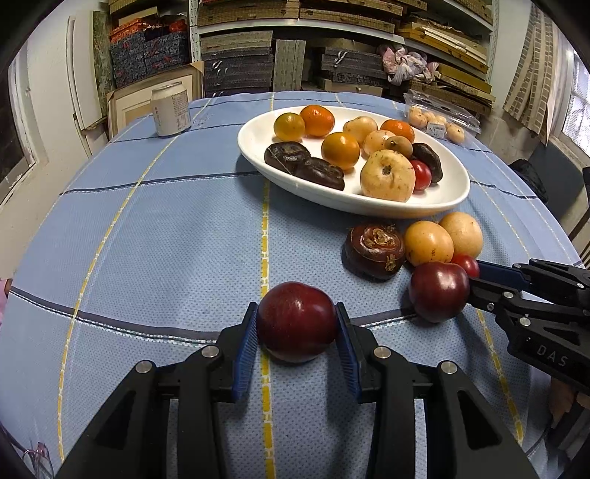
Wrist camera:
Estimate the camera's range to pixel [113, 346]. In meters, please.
0.101 m
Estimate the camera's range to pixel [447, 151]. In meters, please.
0.231 m
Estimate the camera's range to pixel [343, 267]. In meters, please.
0.151 m
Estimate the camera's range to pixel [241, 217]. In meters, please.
0.181 m
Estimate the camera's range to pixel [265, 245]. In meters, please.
0.162 m
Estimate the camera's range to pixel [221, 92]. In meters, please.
1.070 m
